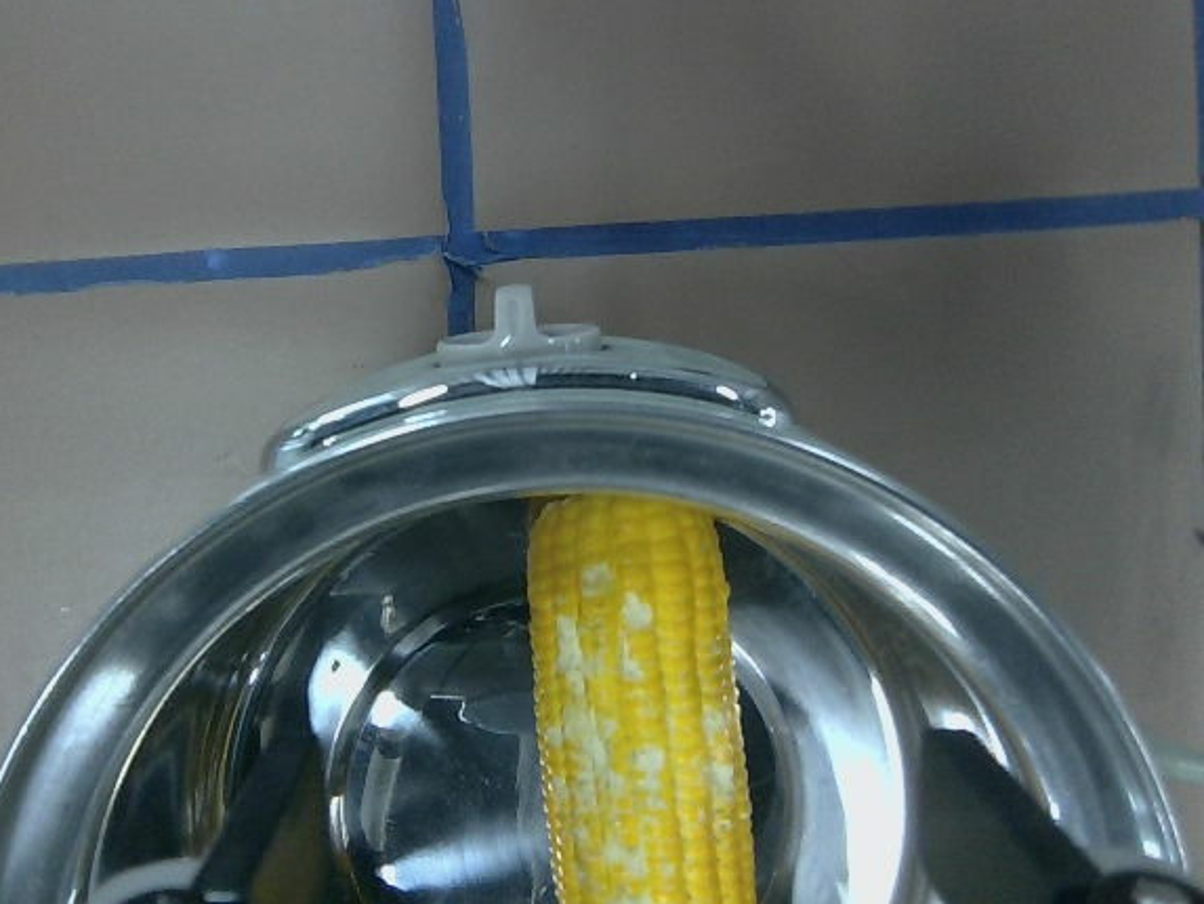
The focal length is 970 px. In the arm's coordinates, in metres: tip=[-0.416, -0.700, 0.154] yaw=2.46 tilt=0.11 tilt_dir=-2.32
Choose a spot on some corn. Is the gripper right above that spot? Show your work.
Corn: pixel (627, 589)
Where the gripper would land: (593, 663)
Gap right in the image ≈ 0.008 m
Gap up in the image ≈ 0.017 m
Image right, in the arm's axes = (cos(yaw), sin(yaw)) = (cos(2.46), sin(2.46)) = (-0.777, 0.630)
Image up, in the arm's axes = (-sin(yaw), cos(yaw)) = (-0.630, -0.777)
Move = gap right * image right + gap up * image up = 0.008 * (-0.777, 0.630) + 0.017 * (-0.630, -0.777) = (-0.017, -0.008) m
Target = tip + move = (-0.416, -0.700) + (-0.017, -0.008) = (-0.433, -0.708) m
Length of the move = sqrt((-0.017)^2 + (-0.008)^2) = 0.019 m
Lined up (within 0.02 m)? 0.019 < 0.02, so yes
